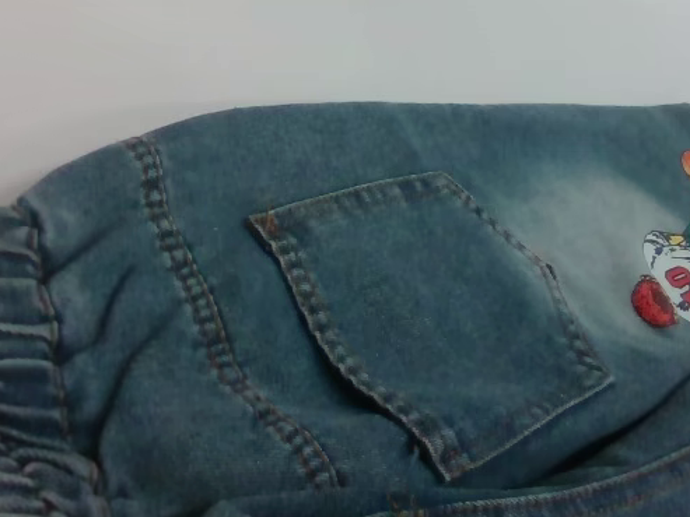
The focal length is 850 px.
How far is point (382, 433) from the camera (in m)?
0.28
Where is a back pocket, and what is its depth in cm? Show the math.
Pixel: (435, 313)
Edge pixels: (358, 186), (519, 437)
Span in pixels = sqrt((519 - 358)^2 + (437 - 186)^2) = 298 px
Real span ≈ 12.3 cm
Distance from the camera = focal length * real span / span in pixels = 850 * 12.3 / 298 = 35.1 cm
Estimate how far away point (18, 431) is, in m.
0.24
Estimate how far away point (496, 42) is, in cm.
50.7
